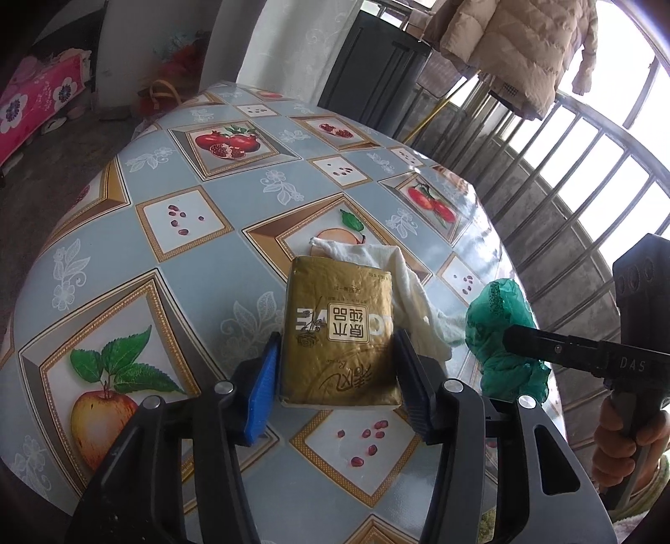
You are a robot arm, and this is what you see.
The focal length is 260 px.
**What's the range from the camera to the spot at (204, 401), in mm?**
About 66 mm from the camera.

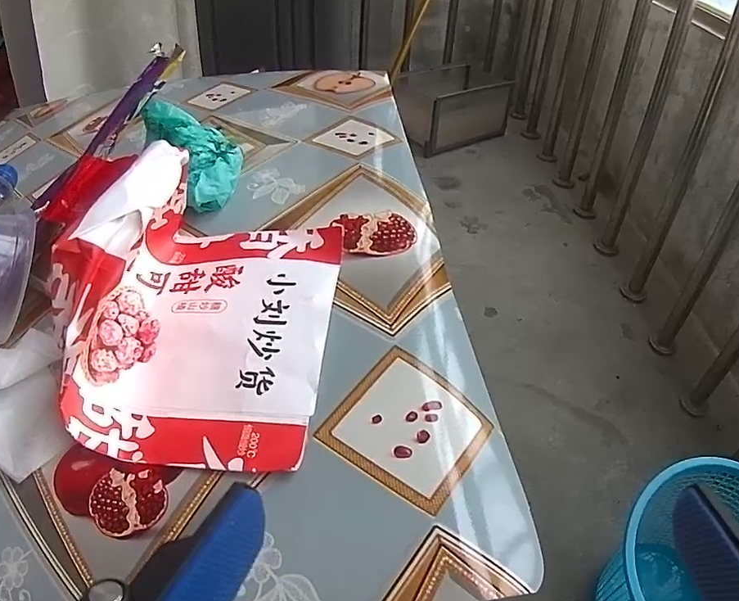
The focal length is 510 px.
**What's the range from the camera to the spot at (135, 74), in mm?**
About 939 mm from the camera.

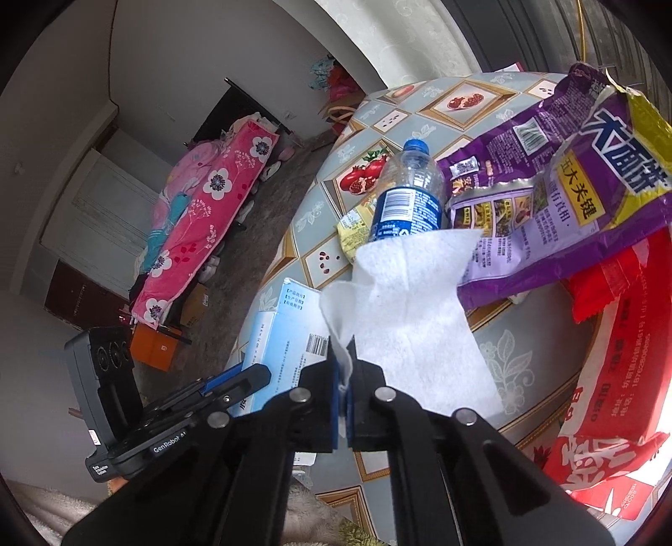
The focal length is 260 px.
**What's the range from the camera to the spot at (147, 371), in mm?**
About 2349 mm from the camera.

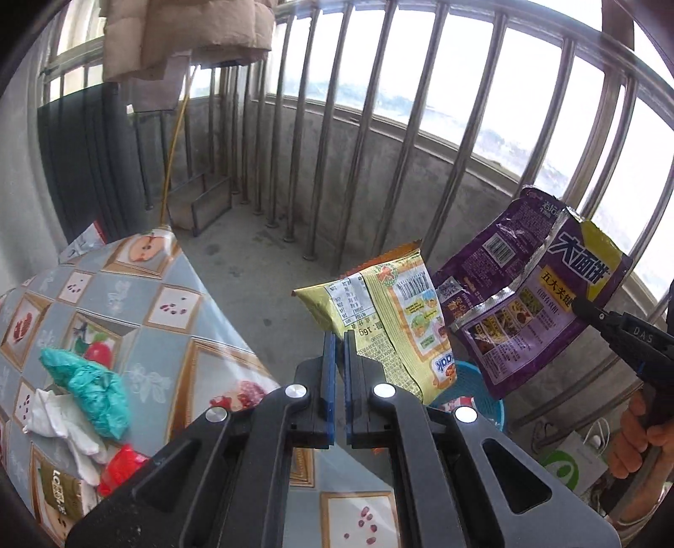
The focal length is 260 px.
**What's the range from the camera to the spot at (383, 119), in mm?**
About 697 mm from the camera.

